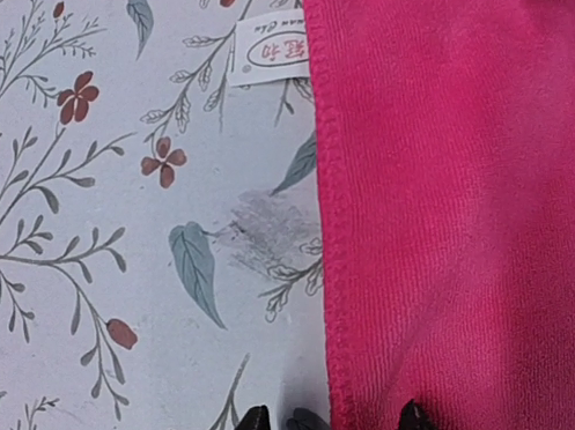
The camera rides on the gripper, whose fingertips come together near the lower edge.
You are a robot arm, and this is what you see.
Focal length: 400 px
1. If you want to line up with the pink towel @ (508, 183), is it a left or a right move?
right
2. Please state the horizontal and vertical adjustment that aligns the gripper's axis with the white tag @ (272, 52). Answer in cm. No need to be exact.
left: 2; up: 9
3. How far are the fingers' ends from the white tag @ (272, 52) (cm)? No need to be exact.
11
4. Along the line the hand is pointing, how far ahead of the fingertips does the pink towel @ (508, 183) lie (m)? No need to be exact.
0.03
